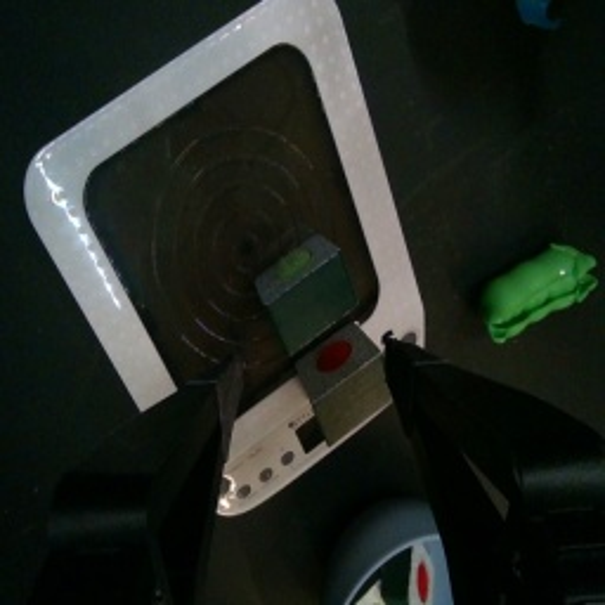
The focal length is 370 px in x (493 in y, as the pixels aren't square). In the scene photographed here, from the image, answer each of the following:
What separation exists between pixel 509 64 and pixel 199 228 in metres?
0.181

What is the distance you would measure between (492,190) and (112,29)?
209 millimetres

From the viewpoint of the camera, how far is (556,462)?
72mm

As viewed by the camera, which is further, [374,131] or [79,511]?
[374,131]

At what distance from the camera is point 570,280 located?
0.220 meters

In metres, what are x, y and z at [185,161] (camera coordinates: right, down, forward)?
(-0.056, -0.051, 0.176)

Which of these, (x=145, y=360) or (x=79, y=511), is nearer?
(x=79, y=511)

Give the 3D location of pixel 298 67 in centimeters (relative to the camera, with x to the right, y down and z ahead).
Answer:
(-0.2, -8.6, 17.8)

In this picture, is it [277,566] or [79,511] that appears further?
[277,566]

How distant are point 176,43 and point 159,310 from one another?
9.5 cm

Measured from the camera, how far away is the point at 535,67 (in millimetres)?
206

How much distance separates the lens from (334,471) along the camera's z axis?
241 mm

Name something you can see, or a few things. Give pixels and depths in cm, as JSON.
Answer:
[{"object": "white board", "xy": [72, 237], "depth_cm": 16.6}]

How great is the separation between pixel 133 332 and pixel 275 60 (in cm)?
12.0

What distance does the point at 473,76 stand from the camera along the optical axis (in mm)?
200

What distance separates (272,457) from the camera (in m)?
0.206

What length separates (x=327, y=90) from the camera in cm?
18.2

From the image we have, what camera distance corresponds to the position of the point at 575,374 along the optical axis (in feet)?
0.875
